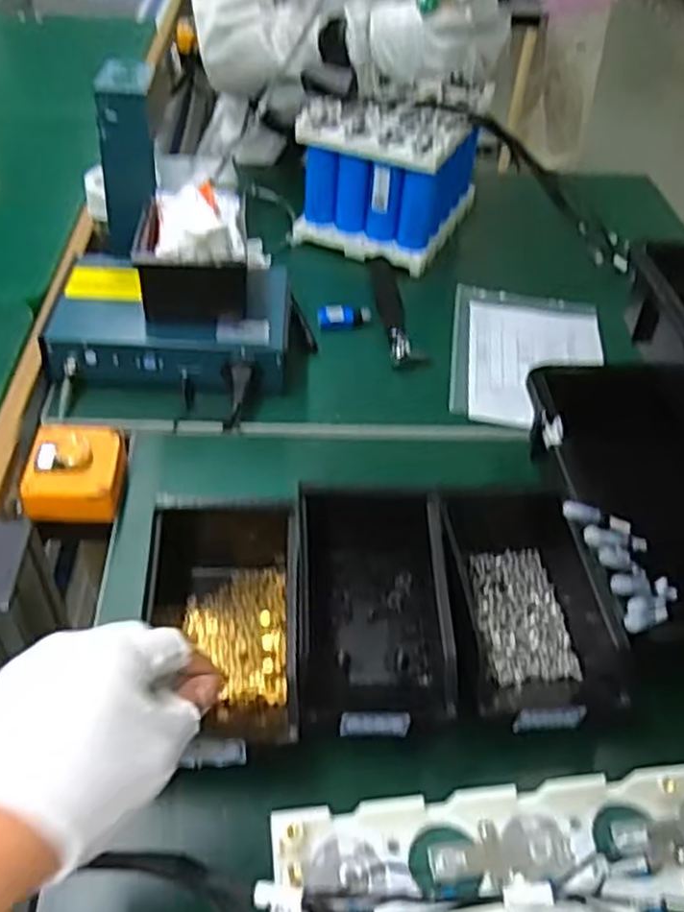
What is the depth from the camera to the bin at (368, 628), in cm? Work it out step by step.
Edge pixels: (379, 493), (379, 735)
True size parallel to the image plane: about 17.5 cm
Size in pixels = 735 - 493 = 242 px
Focal length: about 760 px
Distance = focal length * true size / size in pixels = 760 * 17.5 / 242 = 55.0 cm
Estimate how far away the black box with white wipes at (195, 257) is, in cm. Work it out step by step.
Edge pixels: (189, 186), (189, 325)
True size parallel to the image plane: about 14.0 cm
Size in pixels = 325 - 186 = 139 px
Distance = focal length * true size / size in pixels = 760 * 14.0 / 139 = 76.5 cm
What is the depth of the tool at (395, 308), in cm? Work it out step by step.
Edge pixels: (372, 259), (411, 367)
True size parallel to the image plane: about 13.2 cm
Size in pixels = sqrt((411 - 372)^2 + (367 - 259)^2) = 115 px
Distance = focal length * true size / size in pixels = 760 * 13.2 / 115 = 87.2 cm
